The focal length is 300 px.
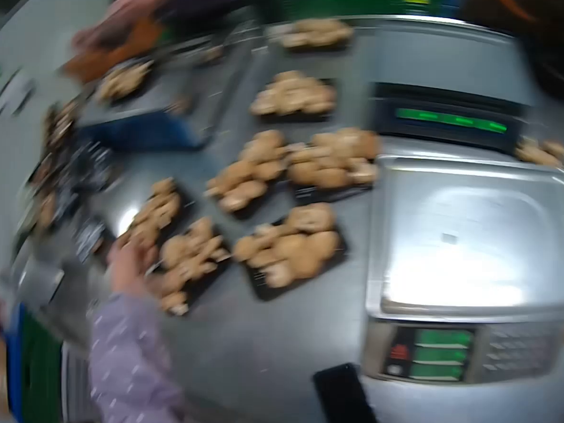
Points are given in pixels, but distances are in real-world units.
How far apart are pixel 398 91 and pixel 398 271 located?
1.119ft

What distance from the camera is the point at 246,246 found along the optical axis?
518 mm

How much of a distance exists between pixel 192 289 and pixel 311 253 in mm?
259

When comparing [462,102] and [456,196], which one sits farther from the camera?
[462,102]

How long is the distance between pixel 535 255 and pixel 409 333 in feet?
0.699

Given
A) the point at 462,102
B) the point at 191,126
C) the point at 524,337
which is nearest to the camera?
the point at 524,337

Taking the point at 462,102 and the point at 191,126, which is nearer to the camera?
the point at 462,102

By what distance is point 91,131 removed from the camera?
798 mm

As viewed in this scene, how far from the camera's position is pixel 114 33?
694 millimetres

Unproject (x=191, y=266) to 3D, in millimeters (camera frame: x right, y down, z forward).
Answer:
(-180, 106, 552)

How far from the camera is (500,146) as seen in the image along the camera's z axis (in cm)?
44.7

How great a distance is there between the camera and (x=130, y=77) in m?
0.630

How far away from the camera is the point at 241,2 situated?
90.5 centimetres

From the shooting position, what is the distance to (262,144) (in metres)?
0.595

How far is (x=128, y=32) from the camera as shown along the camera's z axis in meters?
0.738

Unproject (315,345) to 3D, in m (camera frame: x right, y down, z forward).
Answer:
(0.051, 0.221, 0.447)

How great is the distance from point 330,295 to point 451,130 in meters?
0.384

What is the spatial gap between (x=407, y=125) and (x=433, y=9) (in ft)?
5.590

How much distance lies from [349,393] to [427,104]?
525 millimetres

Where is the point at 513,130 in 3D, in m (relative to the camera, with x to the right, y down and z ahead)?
(0.444, -0.164, 0.426)

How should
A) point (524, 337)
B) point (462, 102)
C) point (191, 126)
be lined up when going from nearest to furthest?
point (524, 337) → point (462, 102) → point (191, 126)

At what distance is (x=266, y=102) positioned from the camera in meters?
0.655
